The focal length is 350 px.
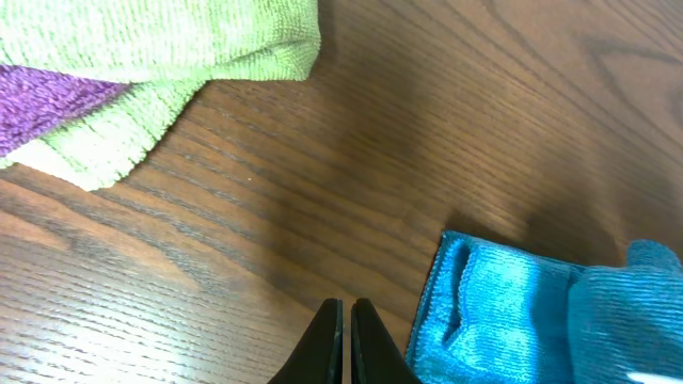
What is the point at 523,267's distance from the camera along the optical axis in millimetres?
198

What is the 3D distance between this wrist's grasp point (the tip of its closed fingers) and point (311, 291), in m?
0.09

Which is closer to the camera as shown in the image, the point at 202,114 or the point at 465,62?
the point at 202,114

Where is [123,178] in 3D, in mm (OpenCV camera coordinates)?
(-104, -7, 162)

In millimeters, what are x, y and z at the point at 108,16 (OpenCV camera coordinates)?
(-68, -51, 98)

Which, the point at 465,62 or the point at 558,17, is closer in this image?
the point at 465,62

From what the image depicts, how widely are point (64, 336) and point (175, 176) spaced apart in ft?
0.27

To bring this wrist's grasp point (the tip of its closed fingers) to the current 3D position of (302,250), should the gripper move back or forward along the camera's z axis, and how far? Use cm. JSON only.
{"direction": "forward", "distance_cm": 8.8}

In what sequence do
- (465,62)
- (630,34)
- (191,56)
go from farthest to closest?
1. (630,34)
2. (465,62)
3. (191,56)

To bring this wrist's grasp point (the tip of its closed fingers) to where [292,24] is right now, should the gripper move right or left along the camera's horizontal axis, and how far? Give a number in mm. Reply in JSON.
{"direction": "left", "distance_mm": 18}

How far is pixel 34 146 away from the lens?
0.466ft

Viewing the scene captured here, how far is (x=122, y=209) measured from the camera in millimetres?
161

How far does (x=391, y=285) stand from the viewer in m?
0.20

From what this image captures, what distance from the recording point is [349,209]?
19.3 cm

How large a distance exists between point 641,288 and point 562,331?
0.184 feet

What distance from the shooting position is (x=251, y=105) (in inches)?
7.19

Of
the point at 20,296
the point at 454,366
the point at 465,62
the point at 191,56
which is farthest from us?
the point at 465,62

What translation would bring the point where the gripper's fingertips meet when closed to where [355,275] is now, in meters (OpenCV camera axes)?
(0.007, 0.012, 0.095)

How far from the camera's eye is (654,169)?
10.54 inches

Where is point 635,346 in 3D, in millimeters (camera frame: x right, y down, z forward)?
(125, 66, 147)

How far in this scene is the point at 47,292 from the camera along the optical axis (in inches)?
5.88

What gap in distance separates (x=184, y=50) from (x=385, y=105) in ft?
0.40

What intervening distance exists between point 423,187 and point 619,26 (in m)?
0.23

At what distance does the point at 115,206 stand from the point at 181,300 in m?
0.05

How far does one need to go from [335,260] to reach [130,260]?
0.10 metres

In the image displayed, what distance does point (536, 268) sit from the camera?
19.8 centimetres

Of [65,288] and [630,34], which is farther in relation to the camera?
[630,34]
